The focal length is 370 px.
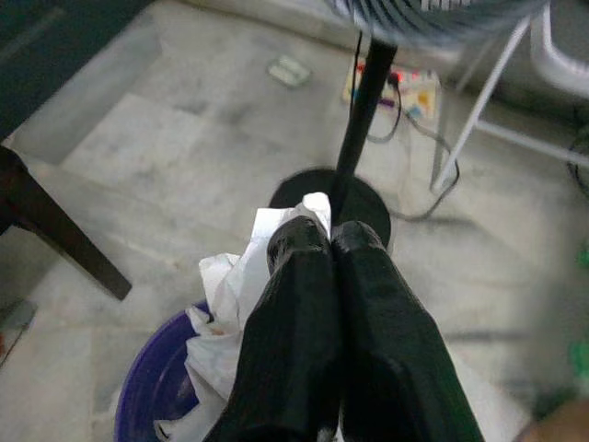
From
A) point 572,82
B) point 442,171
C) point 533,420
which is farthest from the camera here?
point 442,171

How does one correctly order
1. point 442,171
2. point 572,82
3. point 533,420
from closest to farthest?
point 572,82
point 533,420
point 442,171

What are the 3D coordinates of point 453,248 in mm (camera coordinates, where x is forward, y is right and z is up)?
(857, 365, -68)

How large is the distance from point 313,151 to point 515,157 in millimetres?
534

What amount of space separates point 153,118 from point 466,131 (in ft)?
2.461

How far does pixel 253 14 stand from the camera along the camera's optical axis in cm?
113.9

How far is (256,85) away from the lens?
3.394 ft

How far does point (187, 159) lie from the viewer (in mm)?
910

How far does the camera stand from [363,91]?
0.533m

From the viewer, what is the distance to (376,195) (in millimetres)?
870

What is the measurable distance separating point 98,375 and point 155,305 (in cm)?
15.3

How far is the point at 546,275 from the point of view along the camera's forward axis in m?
0.852

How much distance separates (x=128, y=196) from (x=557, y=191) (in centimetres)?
104.5

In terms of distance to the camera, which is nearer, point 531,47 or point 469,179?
point 531,47

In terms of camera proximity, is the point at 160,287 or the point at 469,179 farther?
the point at 469,179

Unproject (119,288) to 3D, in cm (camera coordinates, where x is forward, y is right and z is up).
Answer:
(72.8, -33.7, -13.6)

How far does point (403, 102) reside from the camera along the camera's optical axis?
3.363ft

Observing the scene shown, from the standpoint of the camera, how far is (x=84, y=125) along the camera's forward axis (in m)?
0.927

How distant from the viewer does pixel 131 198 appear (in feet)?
2.810

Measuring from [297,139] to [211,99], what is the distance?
259 mm

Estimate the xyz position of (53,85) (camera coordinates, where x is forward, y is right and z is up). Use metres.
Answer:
(0.942, -0.600, 0.334)

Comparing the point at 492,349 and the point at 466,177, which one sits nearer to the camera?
the point at 492,349

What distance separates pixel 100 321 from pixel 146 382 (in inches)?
13.11
